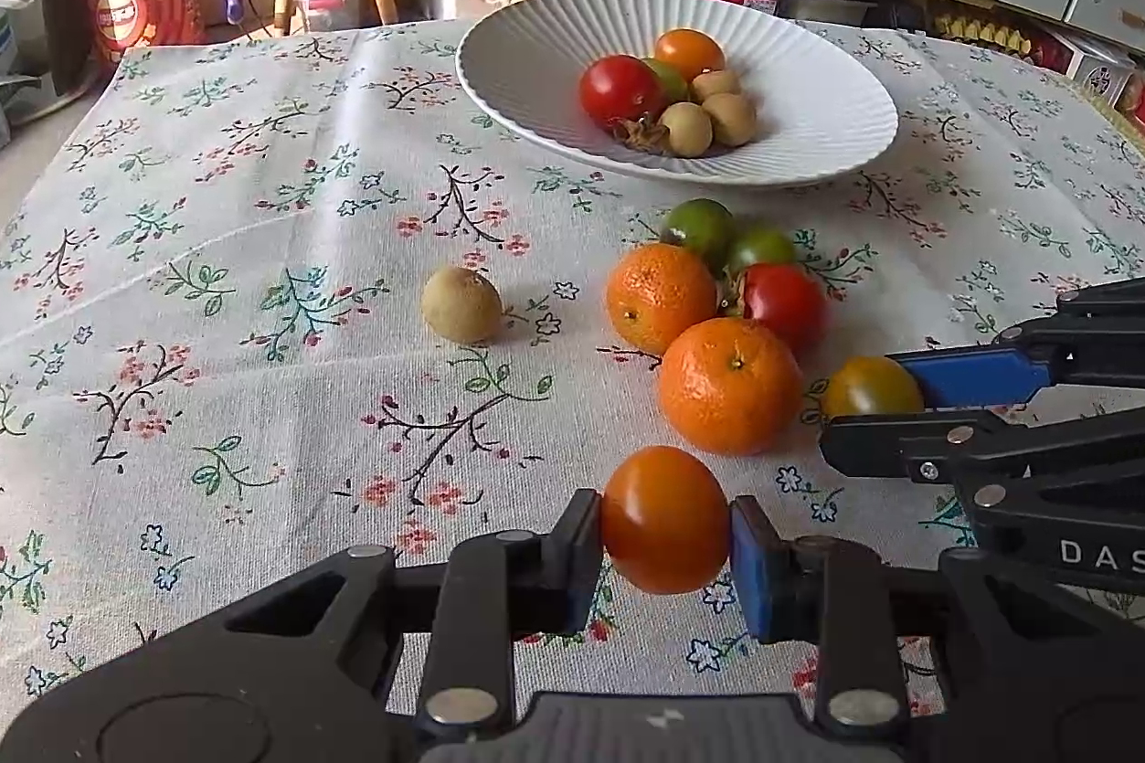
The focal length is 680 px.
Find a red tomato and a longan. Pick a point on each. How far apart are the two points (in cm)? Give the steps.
Red tomato: at (783, 305), depth ≈ 21.3 cm
Longan: at (461, 303), depth ≈ 20.7 cm
Gap in the image plane ≈ 10.1 cm
Depth gap = 21.3 - 20.7 = 0.6 cm
Distance = √(gap in the image plane² + depth gap²) = √(10.1² + 0.6²) = 10.1 cm
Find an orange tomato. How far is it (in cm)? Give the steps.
Location: (664, 520)
Edges: (665, 446), (665, 594)
Size in the image = 594 - 446 = 148 px
Physical size ≈ 3.2 cm
Distance from the camera = focal length × physical size / size in the image = 680 × 3.2 / 148 = 14.7 cm
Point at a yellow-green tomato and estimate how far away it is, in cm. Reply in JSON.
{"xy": [870, 387], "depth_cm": 18.7}
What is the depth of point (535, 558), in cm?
10.7
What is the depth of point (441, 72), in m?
0.336
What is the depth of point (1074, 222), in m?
0.327
